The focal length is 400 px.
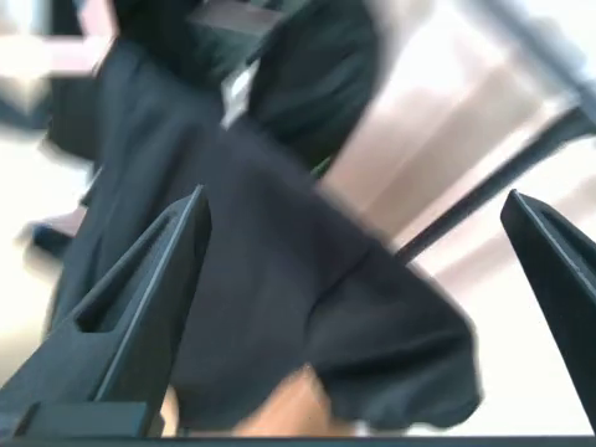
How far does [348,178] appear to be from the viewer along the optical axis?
86.8 cm

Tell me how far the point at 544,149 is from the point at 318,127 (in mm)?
436

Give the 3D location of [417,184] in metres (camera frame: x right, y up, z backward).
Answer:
(0.224, 0.074, -0.737)

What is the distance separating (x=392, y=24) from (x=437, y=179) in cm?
26.8

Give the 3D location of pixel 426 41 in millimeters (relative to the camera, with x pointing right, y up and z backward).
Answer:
(196, 278, -598)

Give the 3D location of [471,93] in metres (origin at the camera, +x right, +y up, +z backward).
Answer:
(0.253, 0.190, -0.569)

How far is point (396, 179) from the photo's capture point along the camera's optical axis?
765mm

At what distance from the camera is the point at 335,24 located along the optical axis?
60.0 cm

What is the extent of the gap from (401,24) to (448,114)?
156 mm

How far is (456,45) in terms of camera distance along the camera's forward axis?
22.04 inches

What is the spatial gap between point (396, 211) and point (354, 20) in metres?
0.374

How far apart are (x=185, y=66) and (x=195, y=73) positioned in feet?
0.066

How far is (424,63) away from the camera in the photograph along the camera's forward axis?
2.032ft

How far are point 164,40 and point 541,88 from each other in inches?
20.34

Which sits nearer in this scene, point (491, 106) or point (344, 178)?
point (491, 106)

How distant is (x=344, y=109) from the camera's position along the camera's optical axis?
2.276 feet

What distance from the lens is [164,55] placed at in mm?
596

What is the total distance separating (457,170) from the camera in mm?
674

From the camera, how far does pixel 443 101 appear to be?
612 millimetres
